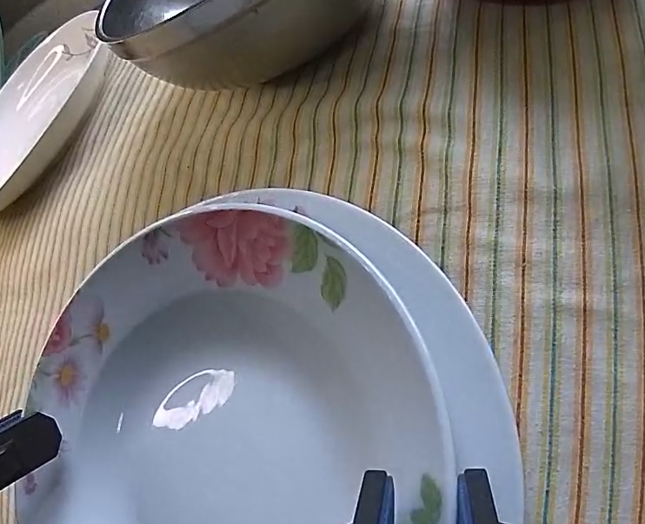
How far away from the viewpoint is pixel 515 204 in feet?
0.538

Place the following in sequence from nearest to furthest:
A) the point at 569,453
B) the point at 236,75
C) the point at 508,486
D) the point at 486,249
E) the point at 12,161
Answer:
1. the point at 508,486
2. the point at 569,453
3. the point at 486,249
4. the point at 236,75
5. the point at 12,161

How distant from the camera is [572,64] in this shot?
177 millimetres

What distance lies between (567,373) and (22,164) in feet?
1.029

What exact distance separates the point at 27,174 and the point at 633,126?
1.069 feet

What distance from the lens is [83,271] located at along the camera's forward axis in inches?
10.53

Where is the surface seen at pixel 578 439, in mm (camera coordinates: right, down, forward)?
(70, 48, 130)

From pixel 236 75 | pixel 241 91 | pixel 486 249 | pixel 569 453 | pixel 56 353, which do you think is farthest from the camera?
pixel 241 91

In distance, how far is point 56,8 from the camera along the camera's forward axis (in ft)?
1.703

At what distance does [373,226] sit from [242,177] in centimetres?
9.0

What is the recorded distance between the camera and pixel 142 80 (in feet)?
1.031

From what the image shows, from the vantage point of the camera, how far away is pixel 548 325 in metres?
0.146

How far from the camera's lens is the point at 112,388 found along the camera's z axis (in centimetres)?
19.5

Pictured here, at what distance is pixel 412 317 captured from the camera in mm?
133

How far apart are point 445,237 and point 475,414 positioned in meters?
0.071

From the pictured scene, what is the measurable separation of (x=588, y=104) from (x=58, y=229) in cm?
27.8

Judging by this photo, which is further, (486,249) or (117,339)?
(117,339)

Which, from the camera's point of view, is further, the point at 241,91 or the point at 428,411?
the point at 241,91

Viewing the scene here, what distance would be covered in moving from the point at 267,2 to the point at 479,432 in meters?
0.158

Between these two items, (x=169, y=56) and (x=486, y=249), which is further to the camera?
(x=169, y=56)

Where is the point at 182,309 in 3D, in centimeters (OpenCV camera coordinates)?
(-5.0, 1.6, 18.7)

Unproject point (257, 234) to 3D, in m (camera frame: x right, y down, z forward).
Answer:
(-0.020, -0.009, 0.165)

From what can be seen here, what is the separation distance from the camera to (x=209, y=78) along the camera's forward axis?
0.705 ft
